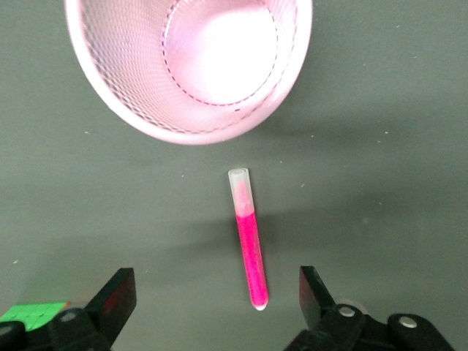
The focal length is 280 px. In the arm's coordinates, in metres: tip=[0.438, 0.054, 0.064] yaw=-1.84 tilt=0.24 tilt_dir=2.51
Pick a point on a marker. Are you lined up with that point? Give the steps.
Marker: pixel (249, 241)
Where the gripper would land: (231, 223)
Offset right in the image ≈ 0.015 m
Offset up in the image ≈ -0.012 m
Image right, in the arm's axes = (cos(yaw), sin(yaw)) = (cos(-1.84), sin(-1.84)) = (-0.266, -0.964)
Image up, in the arm's axes = (-sin(yaw), cos(yaw)) = (0.964, -0.266)
Move = offset right * image right + offset up * image up = 0.015 * (-0.266, -0.964) + (-0.012) * (0.964, -0.266) = (-0.016, -0.011) m
New position = tip + move = (0.438, 0.054) + (-0.016, -0.011) = (0.422, 0.043) m
Length of the move = sqrt((-0.016)^2 + (-0.011)^2) = 0.019 m
Lined up (within 0.02 m)? 0.019 < 0.02, so yes
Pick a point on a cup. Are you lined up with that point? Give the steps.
Cup: pixel (118, 80)
Where the gripper would land: (231, 223)
Offset right in the image ≈ -0.038 m
Offset up in the image ≈ 0.113 m
Image right, in the arm's axes = (cos(yaw), sin(yaw)) = (cos(-1.84), sin(-1.84)) = (-0.266, -0.964)
Image up, in the arm's axes = (-sin(yaw), cos(yaw)) = (0.964, -0.266)
Move = offset right * image right + offset up * image up = -0.038 * (-0.266, -0.964) + 0.113 * (0.964, -0.266) = (0.119, 0.007) m
New position = tip + move = (0.438, 0.054) + (0.119, 0.007) = (0.557, 0.061) m
Length of the move = sqrt(0.119^2 + 0.007^2) = 0.119 m
Lined up (within 0.02 m)? 0.119 >= 0.02, so no
